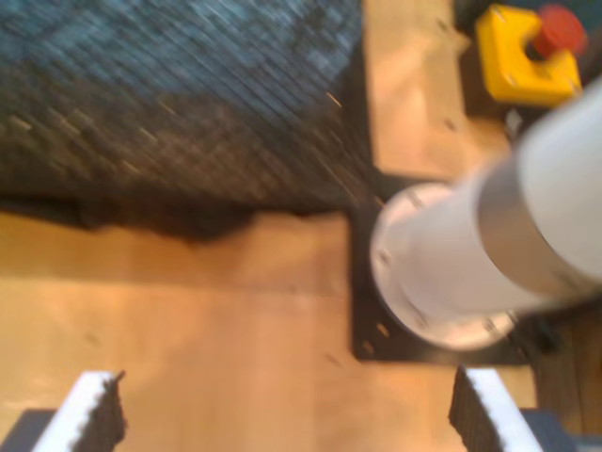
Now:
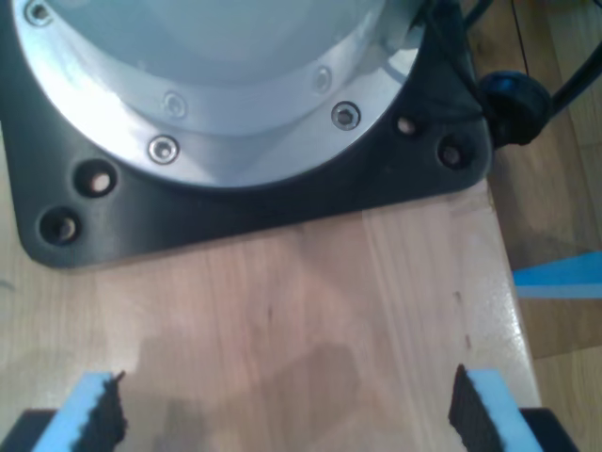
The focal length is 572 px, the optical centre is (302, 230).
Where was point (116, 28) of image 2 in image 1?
moved
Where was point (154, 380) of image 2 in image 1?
[393, 425]
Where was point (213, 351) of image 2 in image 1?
[418, 418]
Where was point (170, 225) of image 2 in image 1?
[411, 357]
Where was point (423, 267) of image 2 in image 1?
hidden
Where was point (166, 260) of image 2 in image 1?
[404, 372]
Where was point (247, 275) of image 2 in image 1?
[435, 387]
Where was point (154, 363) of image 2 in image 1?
[394, 417]
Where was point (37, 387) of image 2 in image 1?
[346, 416]
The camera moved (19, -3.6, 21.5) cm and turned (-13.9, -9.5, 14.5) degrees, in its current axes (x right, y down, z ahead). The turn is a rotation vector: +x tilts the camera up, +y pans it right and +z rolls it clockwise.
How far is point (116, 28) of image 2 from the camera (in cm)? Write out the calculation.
Match in image 1: it moved, so can't triangulate
Depth ≈ 8.5 cm
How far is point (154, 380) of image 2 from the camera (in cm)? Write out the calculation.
Match in image 1: (393, 425)
Lens distortion: small
With the camera's turn undone = (393, 425) rotated by (13.9, 9.5, -14.5) degrees = (516, 245)
Disparity in x = 516 − 154 = 362 px
Pixels from centre = 516 − 302 = 214 px
Depth = (focal length × move right − pixels from centre × move ahead) / disparity = (572 × 19 − 214 × 21.5) / 362 = (10868 − 4601) / 362 = 6267 / 362 = 17.3 cm
